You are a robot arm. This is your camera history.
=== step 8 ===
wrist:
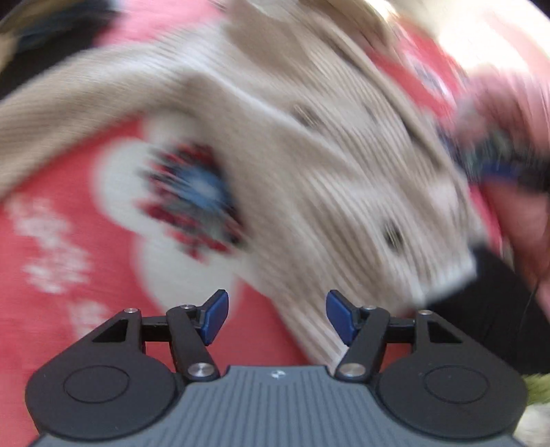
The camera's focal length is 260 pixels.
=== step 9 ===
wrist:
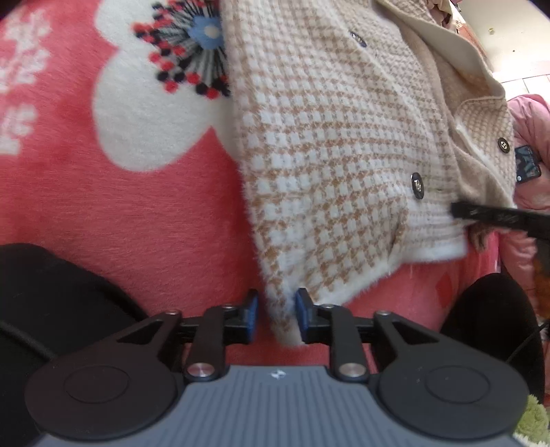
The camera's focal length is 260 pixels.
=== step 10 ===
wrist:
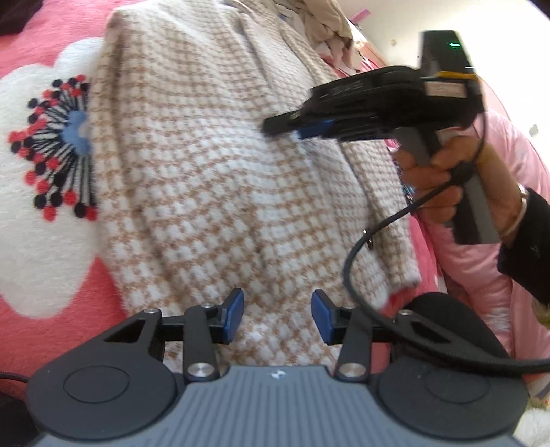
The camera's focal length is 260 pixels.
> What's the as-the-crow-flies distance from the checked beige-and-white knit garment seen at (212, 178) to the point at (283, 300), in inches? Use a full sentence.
The segment joining the checked beige-and-white knit garment seen at (212, 178) and the point at (283, 300) has a length of 4.0in.
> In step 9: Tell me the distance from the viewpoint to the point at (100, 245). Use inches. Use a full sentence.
From where the picture was taken, the point at (100, 245) is about 5.1in away.
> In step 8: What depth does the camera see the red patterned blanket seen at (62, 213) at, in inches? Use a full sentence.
The range from the camera to the red patterned blanket seen at (62, 213) is 8.4in.
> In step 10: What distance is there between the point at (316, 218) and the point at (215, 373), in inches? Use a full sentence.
The distance separating the point at (316, 218) and the point at (215, 373) is roughly 7.3in.
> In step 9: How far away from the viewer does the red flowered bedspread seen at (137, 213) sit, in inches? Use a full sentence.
The distance from the camera to the red flowered bedspread seen at (137, 213) is 5.6in.
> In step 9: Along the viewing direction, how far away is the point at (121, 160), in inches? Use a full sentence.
Seen from the camera, the point at (121, 160) lies at a depth of 5.4in.
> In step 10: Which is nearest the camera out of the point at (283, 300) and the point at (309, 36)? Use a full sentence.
Between the point at (283, 300) and the point at (309, 36), the one more in the foreground is the point at (283, 300).
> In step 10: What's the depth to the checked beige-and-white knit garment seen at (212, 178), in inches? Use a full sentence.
The distance between the camera and the checked beige-and-white knit garment seen at (212, 178) comes out to 6.9in.
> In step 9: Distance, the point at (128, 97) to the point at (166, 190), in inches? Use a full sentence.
Taking depth into account, the point at (128, 97) and the point at (166, 190) are 3.0in apart.
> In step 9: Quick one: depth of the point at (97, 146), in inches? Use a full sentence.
The range from the camera to the point at (97, 146) is 5.1in.
